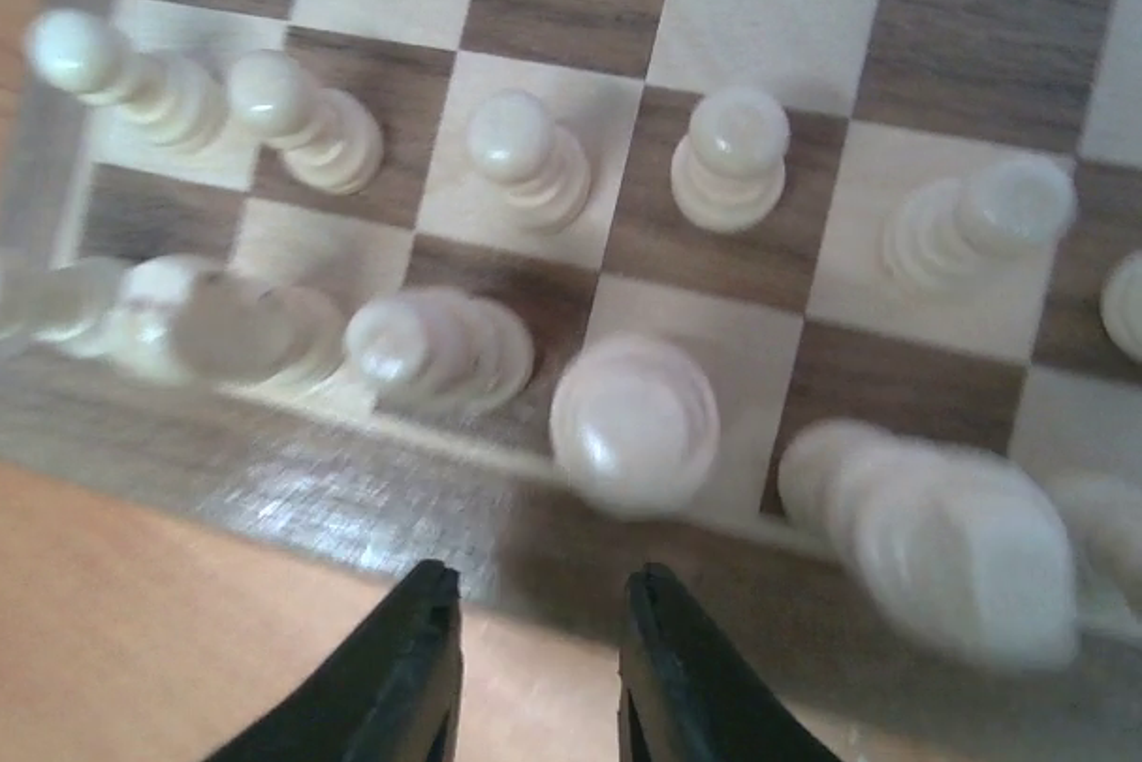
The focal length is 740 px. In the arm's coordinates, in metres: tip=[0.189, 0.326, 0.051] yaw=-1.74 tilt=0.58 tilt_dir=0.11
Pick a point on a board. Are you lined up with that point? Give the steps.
Board: pixel (935, 36)
Where the gripper would land: (569, 566)
Error right in the image ≈ 0.054 m
Error up in the image ≈ 0.077 m
Image right, in the arm's axes = (cos(yaw), sin(yaw)) = (cos(-1.74), sin(-1.74)) = (-0.168, -0.986)
Image up, in the arm's axes = (-sin(yaw), cos(yaw)) = (0.986, -0.168)
Move = error right * image right + error up * image up = 0.054 * (-0.168, -0.986) + 0.077 * (0.986, -0.168) = (0.067, -0.066) m
Goal = tip + move = (0.189, 0.326) + (0.067, -0.066) = (0.256, 0.260) m
Length of the move = sqrt(0.067^2 + (-0.066)^2) = 0.094 m
Lined up (within 0.02 m)? 0.094 >= 0.02, so no
